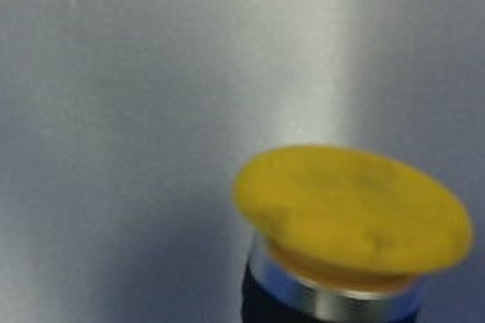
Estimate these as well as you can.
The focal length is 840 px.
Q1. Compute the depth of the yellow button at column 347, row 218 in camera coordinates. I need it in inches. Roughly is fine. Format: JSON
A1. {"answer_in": 6}

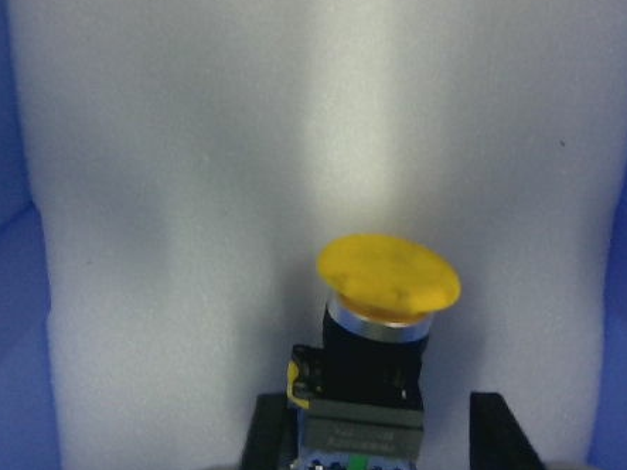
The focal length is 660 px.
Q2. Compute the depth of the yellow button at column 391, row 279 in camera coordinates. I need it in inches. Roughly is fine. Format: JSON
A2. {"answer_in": 7}

